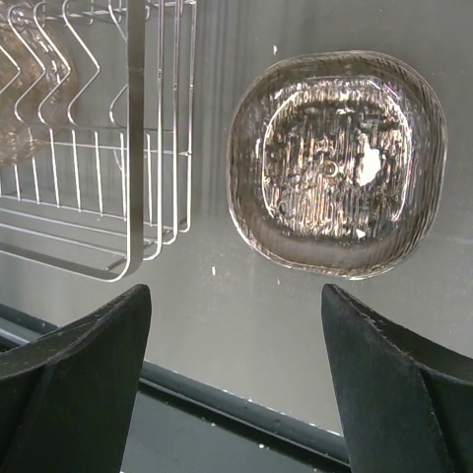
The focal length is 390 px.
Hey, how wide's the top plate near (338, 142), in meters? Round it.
Roughly 0.15 m

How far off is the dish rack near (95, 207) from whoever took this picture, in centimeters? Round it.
Roughly 40 cm

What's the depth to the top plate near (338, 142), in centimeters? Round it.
Roughly 27 cm

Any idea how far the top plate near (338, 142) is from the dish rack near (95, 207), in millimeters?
Roughly 257 mm

